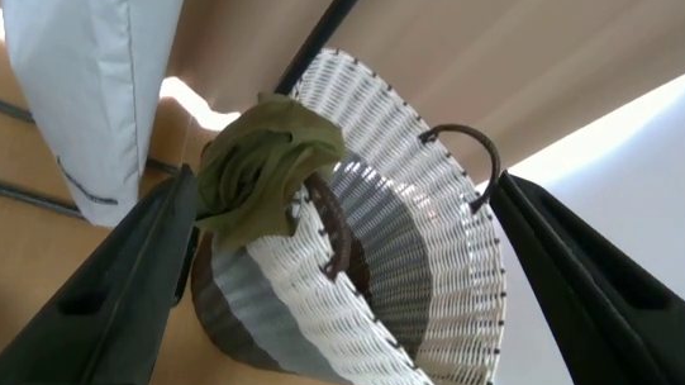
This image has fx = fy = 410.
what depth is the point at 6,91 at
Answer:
Roughly 674 millimeters.
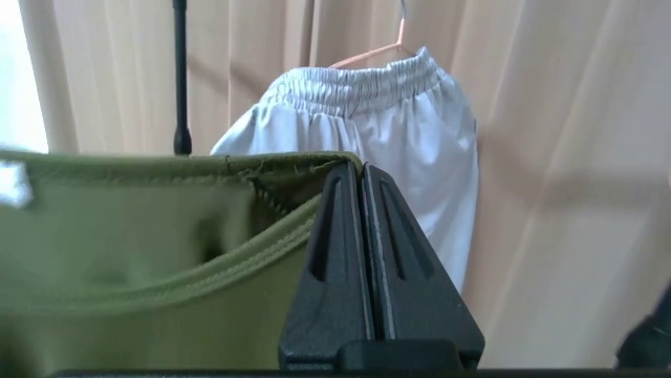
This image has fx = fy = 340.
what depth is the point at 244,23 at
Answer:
Roughly 612 millimeters.
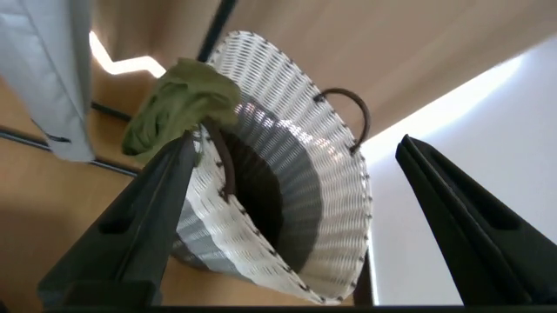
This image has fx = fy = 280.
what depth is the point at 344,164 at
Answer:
Roughly 623 millimeters.
